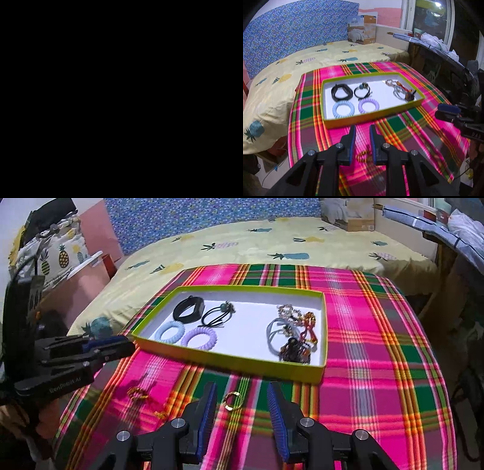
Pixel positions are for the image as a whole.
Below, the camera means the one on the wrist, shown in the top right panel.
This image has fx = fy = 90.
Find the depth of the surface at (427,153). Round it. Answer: That's 0.15 meters.
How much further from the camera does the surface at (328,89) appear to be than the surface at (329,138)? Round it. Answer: My estimate is 0.11 meters.
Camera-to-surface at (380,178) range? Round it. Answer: The depth is 0.12 meters.
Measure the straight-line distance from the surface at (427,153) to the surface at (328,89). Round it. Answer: ~0.32 meters
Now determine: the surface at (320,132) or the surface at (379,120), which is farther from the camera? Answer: The more distant is the surface at (379,120).
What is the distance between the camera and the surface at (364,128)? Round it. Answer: It's 0.19 meters away.
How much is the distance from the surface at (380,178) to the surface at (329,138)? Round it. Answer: The distance is about 0.12 meters.
